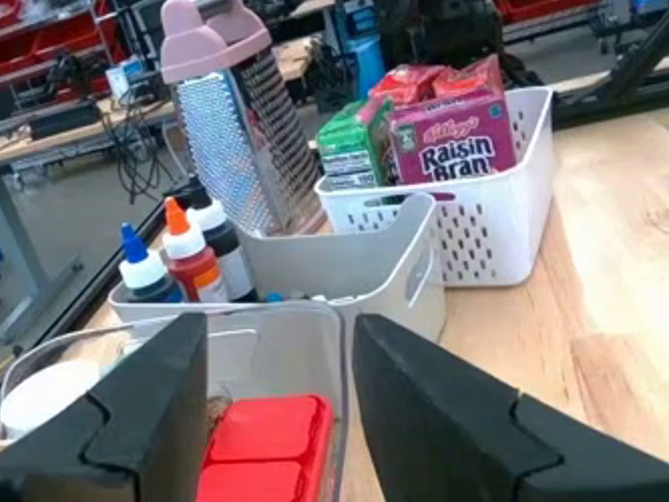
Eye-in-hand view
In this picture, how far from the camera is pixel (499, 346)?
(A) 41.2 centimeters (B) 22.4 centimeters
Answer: A
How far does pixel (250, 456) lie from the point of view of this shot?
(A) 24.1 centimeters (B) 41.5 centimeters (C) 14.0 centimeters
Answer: A
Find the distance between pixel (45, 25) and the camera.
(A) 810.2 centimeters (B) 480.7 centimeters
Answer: B
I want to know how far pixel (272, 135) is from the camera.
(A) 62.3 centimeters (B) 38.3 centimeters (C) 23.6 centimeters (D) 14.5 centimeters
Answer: A
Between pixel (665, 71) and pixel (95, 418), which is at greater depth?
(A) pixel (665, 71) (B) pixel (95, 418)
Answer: A
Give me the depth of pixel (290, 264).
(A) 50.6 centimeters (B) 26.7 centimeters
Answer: A
